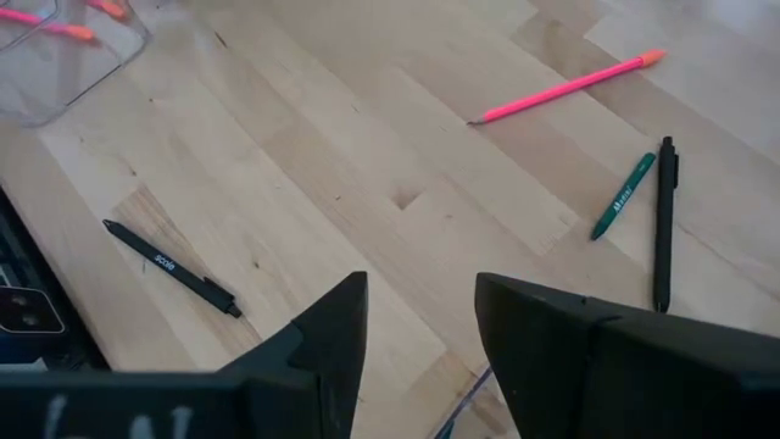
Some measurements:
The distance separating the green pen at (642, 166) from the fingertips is 0.288 metres.
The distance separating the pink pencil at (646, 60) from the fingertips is 0.356 metres.
